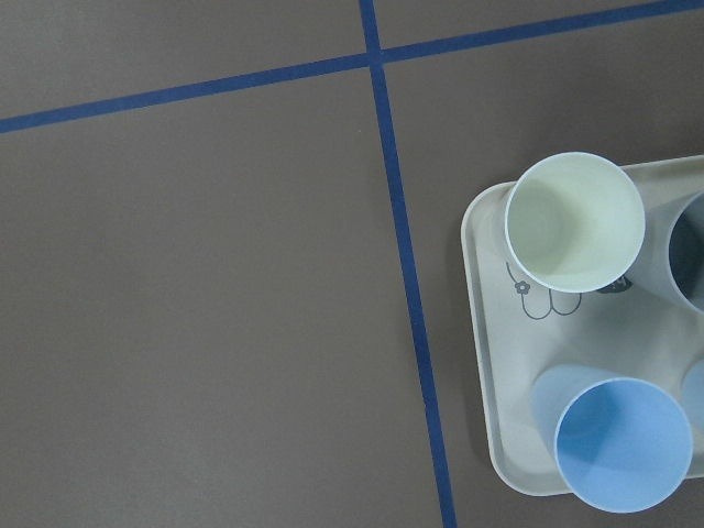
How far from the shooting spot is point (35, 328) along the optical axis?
0.385 m

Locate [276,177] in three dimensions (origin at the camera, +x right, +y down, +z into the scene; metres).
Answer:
(-0.056, -0.065, 0.374)

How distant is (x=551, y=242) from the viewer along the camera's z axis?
14.32 inches

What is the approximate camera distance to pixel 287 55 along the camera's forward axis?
370 millimetres

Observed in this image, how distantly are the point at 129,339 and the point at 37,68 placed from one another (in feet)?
0.697

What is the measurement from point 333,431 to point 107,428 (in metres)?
0.171

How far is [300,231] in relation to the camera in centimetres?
37.4

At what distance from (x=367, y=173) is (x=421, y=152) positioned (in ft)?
0.136

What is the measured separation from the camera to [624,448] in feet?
1.061

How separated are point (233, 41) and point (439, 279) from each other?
0.229 m

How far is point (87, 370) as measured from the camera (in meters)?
0.384

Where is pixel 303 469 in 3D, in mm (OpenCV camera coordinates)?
(-37, 150, 380)

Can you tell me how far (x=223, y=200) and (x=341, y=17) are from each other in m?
0.157

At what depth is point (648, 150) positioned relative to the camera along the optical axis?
362 mm

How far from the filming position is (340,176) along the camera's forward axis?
372 mm

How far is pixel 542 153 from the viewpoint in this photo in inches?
14.39

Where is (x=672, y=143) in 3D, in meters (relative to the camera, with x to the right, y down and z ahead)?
(0.227, -0.088, 0.361)

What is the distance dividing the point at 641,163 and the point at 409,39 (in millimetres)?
187
